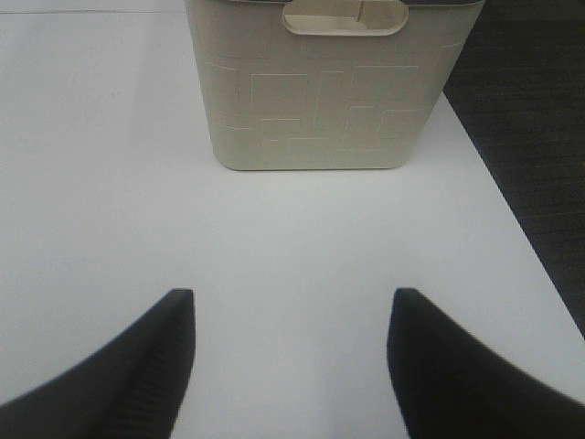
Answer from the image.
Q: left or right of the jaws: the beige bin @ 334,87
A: Should be right.
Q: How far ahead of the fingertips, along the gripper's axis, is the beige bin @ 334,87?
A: 0.253 meters.
